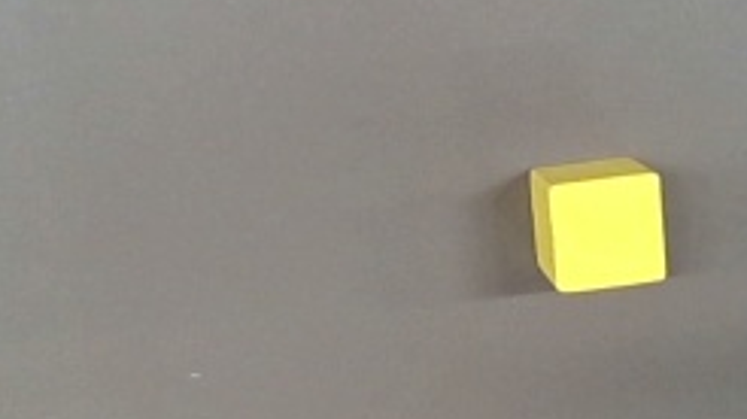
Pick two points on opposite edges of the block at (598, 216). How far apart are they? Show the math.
Physical size ≈ 5.7 cm
Edges: (593, 163), (605, 290)
Apparent size = √((605 − 593)² + (290 − 163)²) = 128 px
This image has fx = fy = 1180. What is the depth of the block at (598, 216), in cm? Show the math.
Depth = focal length × physical size / apparent size = 1180 × 5.7 / 128 = 52.5 cm
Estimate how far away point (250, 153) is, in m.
0.551
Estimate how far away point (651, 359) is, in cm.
57.9
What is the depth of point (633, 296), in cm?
57.1
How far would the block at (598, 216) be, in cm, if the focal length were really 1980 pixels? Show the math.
Depth = focal length × physical size / apparent size = 1980 × 5.7 / 128 = 88.2 cm
